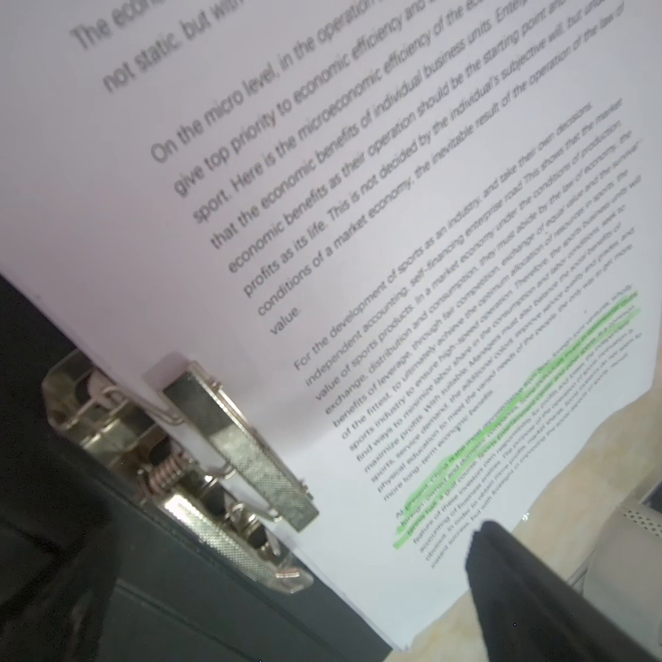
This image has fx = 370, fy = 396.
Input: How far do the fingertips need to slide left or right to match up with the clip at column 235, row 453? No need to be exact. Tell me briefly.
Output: Probably 15 millimetres to the left.
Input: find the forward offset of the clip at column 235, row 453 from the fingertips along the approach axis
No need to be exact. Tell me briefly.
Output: Approx. 16 millimetres.
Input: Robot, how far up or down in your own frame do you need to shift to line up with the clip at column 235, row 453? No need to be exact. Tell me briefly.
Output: 14 millimetres up.
